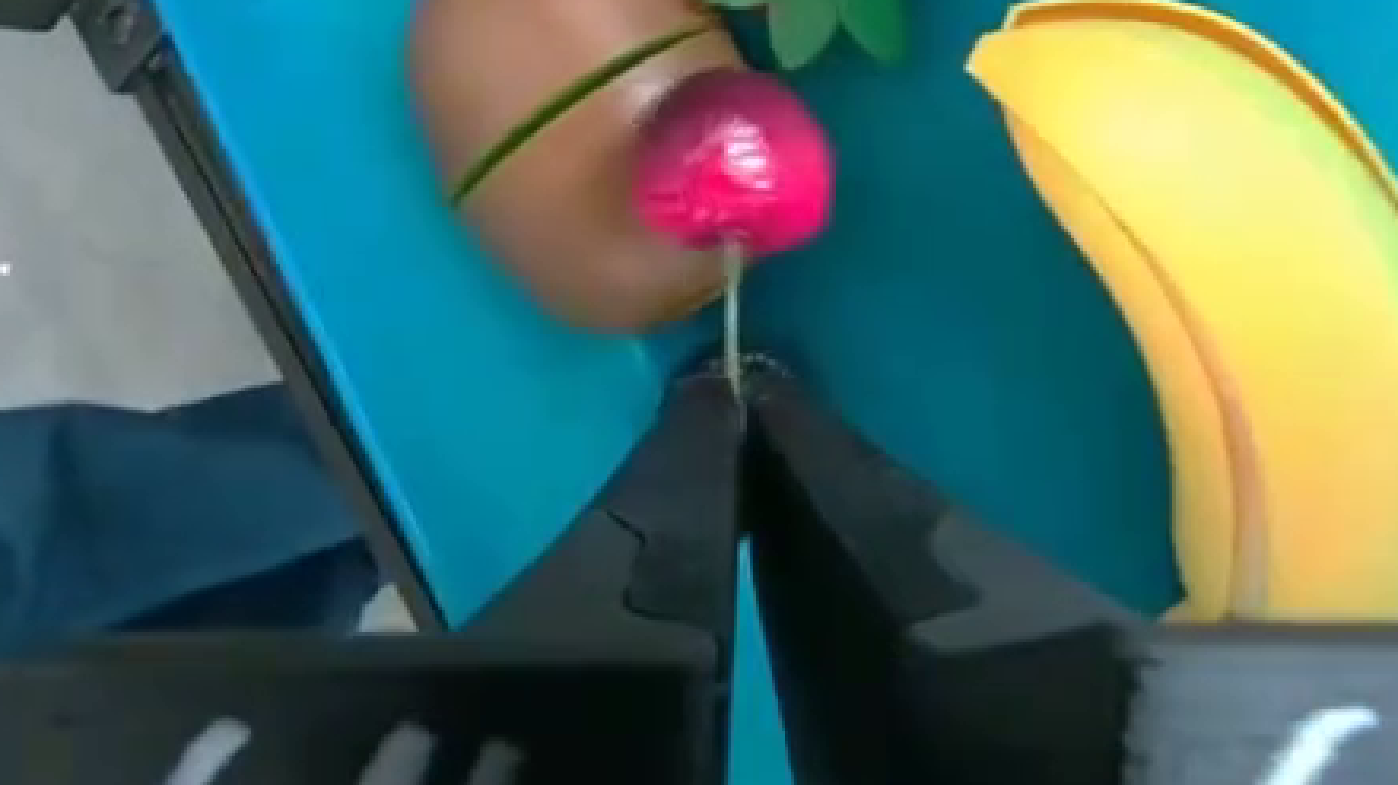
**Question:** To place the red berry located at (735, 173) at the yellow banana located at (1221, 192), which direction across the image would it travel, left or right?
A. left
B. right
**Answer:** B

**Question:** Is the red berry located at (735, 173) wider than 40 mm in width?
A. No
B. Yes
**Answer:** A

